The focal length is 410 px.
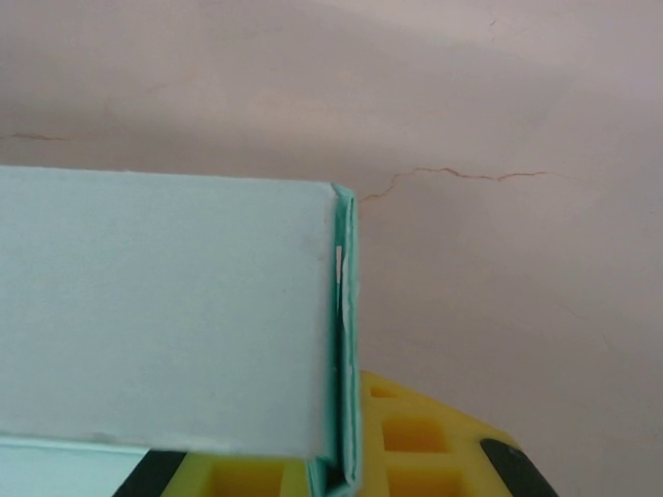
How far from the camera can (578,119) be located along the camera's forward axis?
20.7cm

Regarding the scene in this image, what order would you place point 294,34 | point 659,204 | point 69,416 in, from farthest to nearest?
point 294,34 → point 659,204 → point 69,416

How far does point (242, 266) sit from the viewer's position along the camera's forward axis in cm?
6.0

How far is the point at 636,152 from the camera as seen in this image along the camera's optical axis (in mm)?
200

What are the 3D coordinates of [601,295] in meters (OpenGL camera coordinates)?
(0.116, -0.020, -0.172)

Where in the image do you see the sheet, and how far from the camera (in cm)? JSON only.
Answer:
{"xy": [165, 312], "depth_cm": 5.6}

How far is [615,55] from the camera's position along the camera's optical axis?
0.223 m

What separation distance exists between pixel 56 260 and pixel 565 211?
0.197 m

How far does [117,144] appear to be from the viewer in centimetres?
19.7

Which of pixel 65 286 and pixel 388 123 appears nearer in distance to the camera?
pixel 65 286

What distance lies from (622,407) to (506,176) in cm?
10.7

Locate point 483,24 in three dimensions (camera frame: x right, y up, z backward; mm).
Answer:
(88, 128, -231)

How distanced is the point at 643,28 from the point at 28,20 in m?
0.349

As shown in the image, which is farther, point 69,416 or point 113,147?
point 113,147

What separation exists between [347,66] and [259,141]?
66mm

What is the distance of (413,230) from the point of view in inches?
7.18

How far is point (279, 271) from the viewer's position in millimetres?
60

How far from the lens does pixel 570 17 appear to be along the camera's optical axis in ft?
0.768
